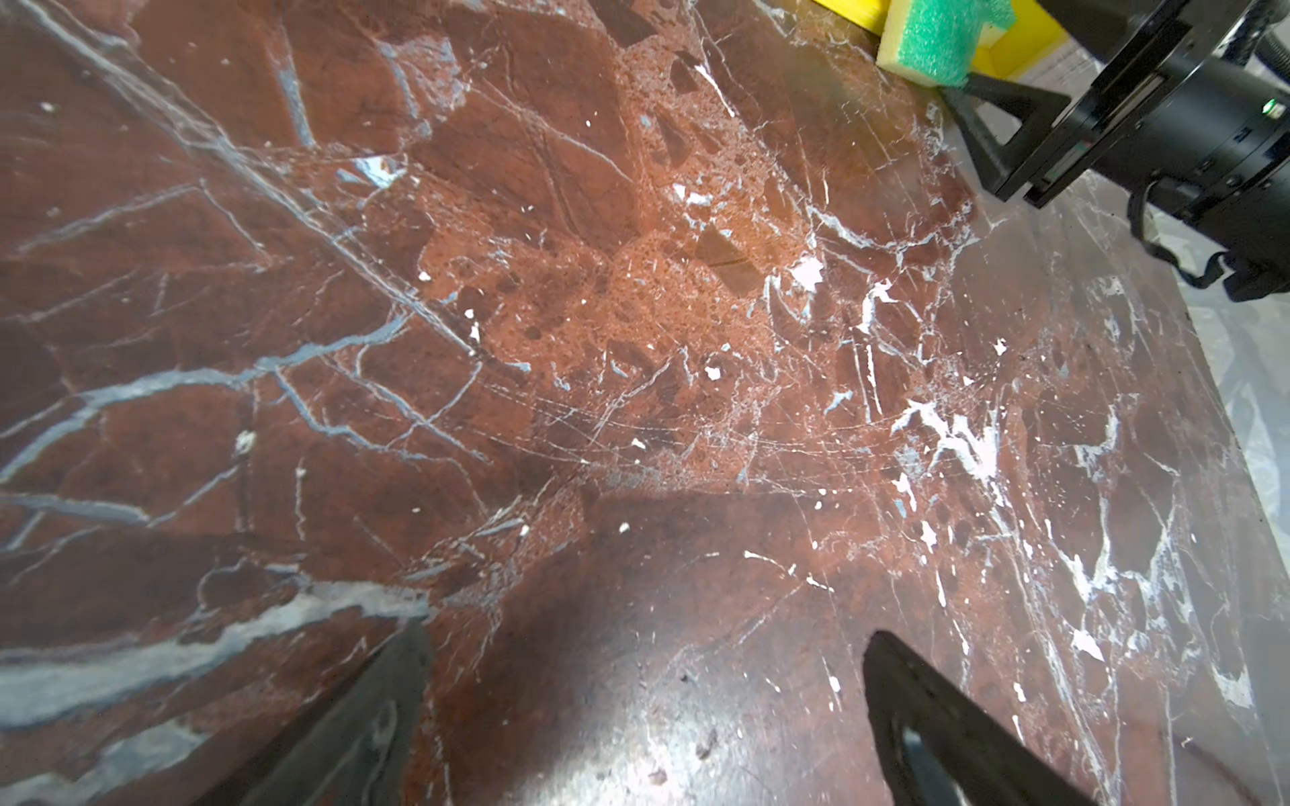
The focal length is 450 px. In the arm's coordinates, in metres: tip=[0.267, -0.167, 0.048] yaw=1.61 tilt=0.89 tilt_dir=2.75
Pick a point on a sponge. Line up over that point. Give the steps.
Sponge: at (934, 29)
Where the gripper would land: (579, 631)
Gap right in the image ≈ 0.205 m
Gap up in the image ≈ 0.312 m
Image right, in the arm's axes = (cos(yaw), sin(yaw)) = (cos(1.61), sin(1.61)) = (-0.039, 0.999)
Image up, in the arm's axes = (-sin(yaw), cos(yaw)) = (-0.999, -0.039)
Move = gap right × image right + gap up × image up = 0.205 × (-0.039, 0.999) + 0.312 × (-0.999, -0.039) = (-0.320, 0.193) m
Target = tip + move = (0.267, -0.167) + (-0.320, 0.193) = (-0.053, 0.026) m
Length of the move = √((-0.320)² + 0.193²) = 0.374 m
Already lined up (within 0.02 m)? 0.374 ≥ 0.02, so no
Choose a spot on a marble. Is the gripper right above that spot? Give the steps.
Marble: at (548, 328)
Where the gripper would land: (579, 631)
Gap right in the image ≈ -0.016 m
Gap up in the image ≈ 0.084 m
Image right, in the arm's axes = (cos(yaw), sin(yaw)) = (cos(1.61), sin(1.61)) = (-0.039, 0.999)
Image up, in the arm's axes = (-sin(yaw), cos(yaw)) = (-0.999, -0.039)
Move = gap right × image right + gap up × image up = -0.016 × (-0.039, 0.999) + 0.084 × (-0.999, -0.039) = (-0.083, -0.019) m
Target = tip + move = (0.267, -0.167) + (-0.083, -0.019) = (0.184, -0.186) m
Length of the move = √((-0.083)² + (-0.019)²) = 0.085 m
Lined up (within 0.02 m)? 0.085 ≥ 0.02, so no
